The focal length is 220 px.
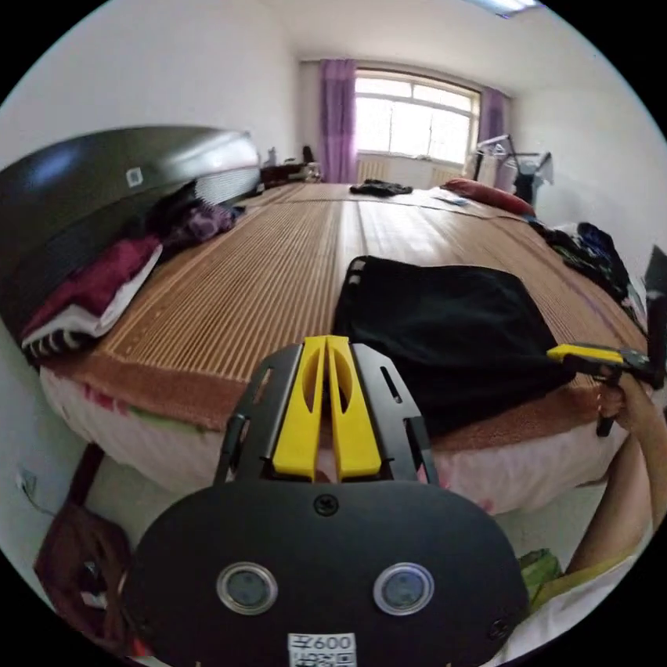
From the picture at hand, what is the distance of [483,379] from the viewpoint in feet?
0.908

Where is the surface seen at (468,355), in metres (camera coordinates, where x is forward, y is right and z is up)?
(0.295, 0.202, -0.031)

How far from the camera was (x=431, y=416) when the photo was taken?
255 mm

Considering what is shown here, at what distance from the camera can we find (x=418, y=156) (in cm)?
407.1

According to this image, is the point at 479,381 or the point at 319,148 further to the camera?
the point at 319,148

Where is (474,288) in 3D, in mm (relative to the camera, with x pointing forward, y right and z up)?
(403, 293, 95)

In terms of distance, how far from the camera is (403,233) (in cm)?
82.8

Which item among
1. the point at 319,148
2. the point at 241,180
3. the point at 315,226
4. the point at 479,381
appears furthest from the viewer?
the point at 319,148

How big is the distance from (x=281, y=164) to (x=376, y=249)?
3.143 m

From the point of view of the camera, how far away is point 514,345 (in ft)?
0.987

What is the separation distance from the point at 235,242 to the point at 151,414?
0.699 meters

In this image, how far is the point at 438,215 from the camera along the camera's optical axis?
43.25 inches

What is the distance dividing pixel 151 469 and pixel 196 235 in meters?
0.888

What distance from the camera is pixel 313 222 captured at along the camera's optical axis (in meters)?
0.907

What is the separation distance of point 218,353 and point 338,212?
979mm

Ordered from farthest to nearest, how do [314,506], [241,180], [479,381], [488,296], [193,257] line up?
[241,180], [193,257], [488,296], [479,381], [314,506]

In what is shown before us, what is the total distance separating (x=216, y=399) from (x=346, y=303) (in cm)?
26.5

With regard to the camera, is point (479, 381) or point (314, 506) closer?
point (314, 506)

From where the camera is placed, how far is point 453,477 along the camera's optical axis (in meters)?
0.215

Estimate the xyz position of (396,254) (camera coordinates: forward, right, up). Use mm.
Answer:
(663, 200, 250)

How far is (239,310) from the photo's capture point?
43.5 centimetres

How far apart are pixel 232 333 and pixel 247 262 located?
32.5cm

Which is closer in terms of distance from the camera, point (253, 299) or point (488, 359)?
point (488, 359)
